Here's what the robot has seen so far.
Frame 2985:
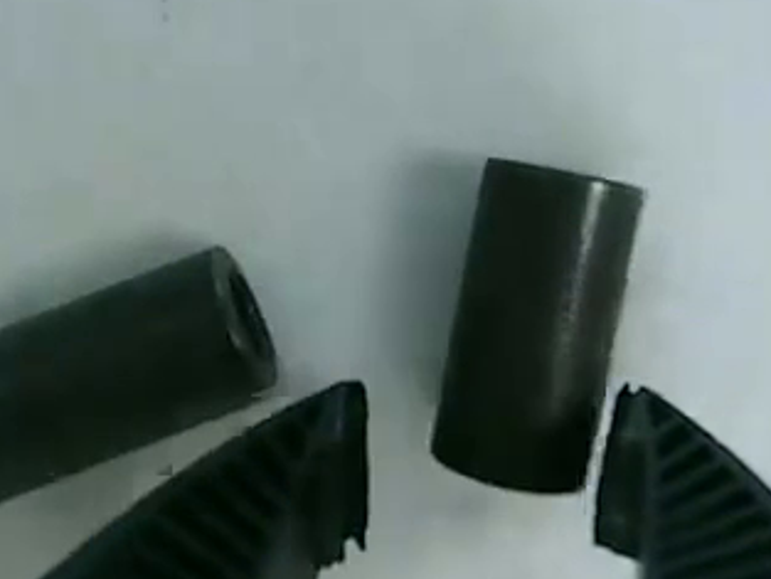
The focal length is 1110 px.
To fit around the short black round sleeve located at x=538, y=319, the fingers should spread 2.0 cm.
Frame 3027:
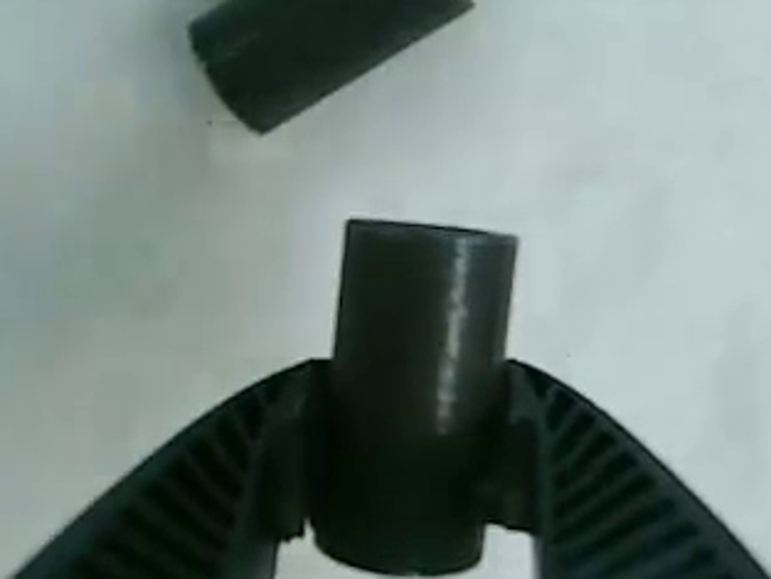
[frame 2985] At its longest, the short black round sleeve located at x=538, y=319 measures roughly 3.9 cm.
